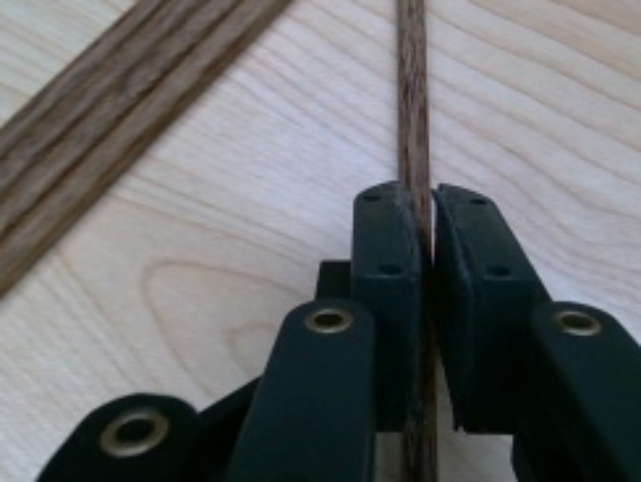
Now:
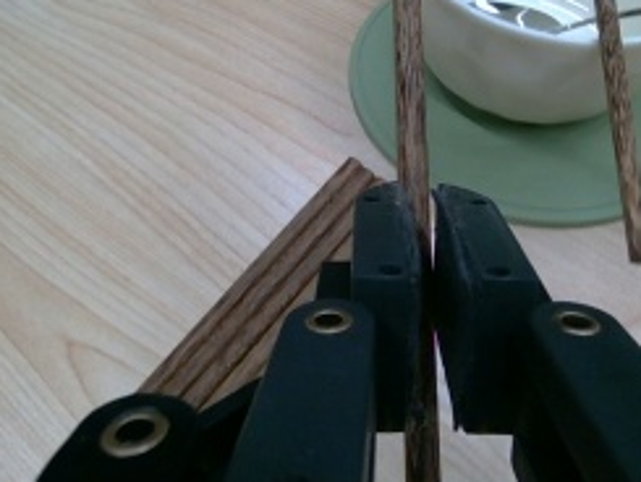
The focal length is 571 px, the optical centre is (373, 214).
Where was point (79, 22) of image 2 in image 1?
out of view
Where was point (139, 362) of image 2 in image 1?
[4, 107]
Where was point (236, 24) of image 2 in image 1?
out of view
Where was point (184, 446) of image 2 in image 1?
on the gripper
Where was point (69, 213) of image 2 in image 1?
out of view
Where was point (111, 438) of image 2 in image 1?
on the gripper
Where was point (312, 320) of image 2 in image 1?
on the gripper
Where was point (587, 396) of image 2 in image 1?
on the gripper
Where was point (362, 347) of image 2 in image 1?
on the gripper
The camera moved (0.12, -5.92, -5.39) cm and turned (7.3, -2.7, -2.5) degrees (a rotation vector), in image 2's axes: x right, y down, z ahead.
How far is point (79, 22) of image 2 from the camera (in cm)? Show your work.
Match in image 1: out of view, so can't triangulate
Depth ≈ 27.6 cm
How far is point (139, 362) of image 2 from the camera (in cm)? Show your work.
Match in image 1: (4, 107)
Lens distortion: small
Without the rotation = (4, 107) rotated by (-7.3, 2.7, 2.5) degrees = (50, 168)
Parallax in y = 168 − 362 = -194 px
Pixels from centre = 168 − 214 = -46 px
Depth = (focal length × move down − pixels from centre × move ahead) / parallax = (571 × (-5.92) − (-46) × (-5.39)) / (-194) = (-3380.32 − 247.94) / (-194) = -3628.26 / (-194) = 18.7 cm
